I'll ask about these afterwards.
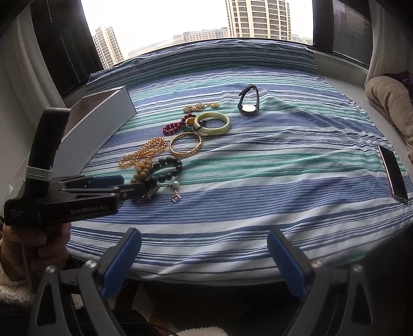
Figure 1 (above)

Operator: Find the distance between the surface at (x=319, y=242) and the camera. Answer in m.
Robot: 0.165m or so.
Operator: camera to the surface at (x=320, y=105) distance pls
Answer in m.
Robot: Its depth is about 0.376m.
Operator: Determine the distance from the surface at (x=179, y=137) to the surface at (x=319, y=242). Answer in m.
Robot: Approximately 0.317m.
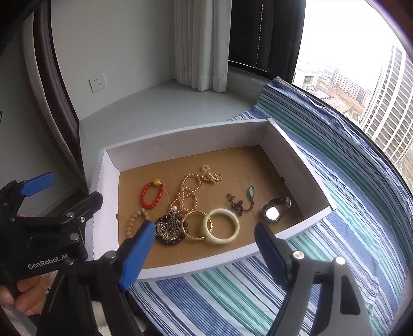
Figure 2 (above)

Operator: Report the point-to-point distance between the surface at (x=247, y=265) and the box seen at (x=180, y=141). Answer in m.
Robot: I'd say 0.332m.
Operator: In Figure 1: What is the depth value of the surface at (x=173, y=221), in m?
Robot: It's roughly 0.221m from the lens.
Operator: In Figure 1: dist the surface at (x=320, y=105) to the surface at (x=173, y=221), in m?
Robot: I'd say 0.488m.
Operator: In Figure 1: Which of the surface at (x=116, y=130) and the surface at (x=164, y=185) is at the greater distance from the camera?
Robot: The surface at (x=116, y=130) is the farther one.
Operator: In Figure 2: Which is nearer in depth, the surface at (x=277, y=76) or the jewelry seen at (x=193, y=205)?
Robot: The jewelry seen at (x=193, y=205).
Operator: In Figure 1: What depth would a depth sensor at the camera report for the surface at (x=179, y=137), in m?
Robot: I'd say 0.342m.
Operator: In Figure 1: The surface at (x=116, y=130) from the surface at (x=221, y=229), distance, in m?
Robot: ~0.393m
